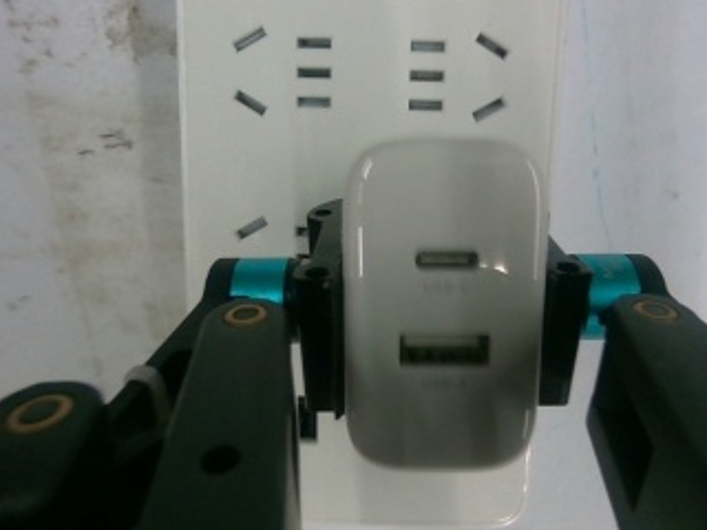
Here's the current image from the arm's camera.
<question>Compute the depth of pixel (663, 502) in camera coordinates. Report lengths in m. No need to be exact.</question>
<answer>0.06 m</answer>
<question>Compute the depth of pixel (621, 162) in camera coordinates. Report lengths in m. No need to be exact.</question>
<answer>0.13 m</answer>
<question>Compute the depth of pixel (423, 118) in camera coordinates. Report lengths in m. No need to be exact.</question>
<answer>0.11 m</answer>
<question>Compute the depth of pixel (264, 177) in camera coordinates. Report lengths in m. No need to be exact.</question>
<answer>0.11 m</answer>
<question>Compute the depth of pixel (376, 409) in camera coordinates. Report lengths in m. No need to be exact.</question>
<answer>0.09 m</answer>
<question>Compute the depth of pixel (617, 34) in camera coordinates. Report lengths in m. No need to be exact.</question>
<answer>0.13 m</answer>
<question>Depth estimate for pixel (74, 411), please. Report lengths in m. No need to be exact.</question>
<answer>0.06 m</answer>
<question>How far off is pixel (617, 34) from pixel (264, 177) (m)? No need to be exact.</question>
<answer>0.10 m</answer>
